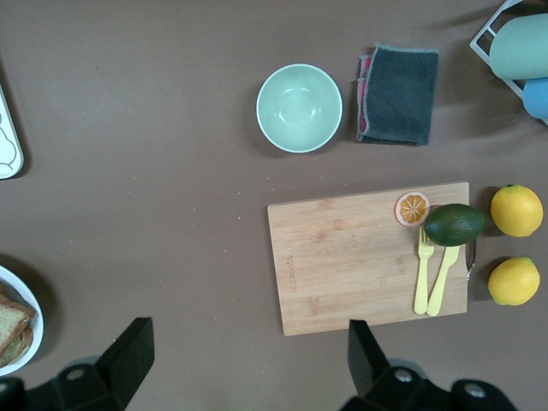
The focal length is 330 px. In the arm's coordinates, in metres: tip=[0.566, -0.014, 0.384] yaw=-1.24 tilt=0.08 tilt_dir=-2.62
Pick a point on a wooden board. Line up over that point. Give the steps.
Wooden board: pixel (354, 265)
Where the gripper would land: (263, 197)
Offset right in the image ≈ 0.152 m
Offset up in the image ≈ -0.118 m
Image right, in the arm's axes = (cos(yaw), sin(yaw)) = (cos(-1.24), sin(-1.24)) = (0.325, -0.946)
Image up, in the arm's axes = (-sin(yaw), cos(yaw)) = (0.946, 0.325)
Move = offset right * image right + offset up * image up = 0.152 * (0.325, -0.946) + (-0.118) * (0.946, 0.325) = (-0.062, -0.182) m
Goal = tip + move = (0.566, -0.014) + (-0.062, -0.182) = (0.504, -0.196) m
Distance to move = sqrt((-0.062)^2 + (-0.182)^2) = 0.192 m
Lined up to begin with (within 0.02 m)? 0.192 >= 0.02, so no
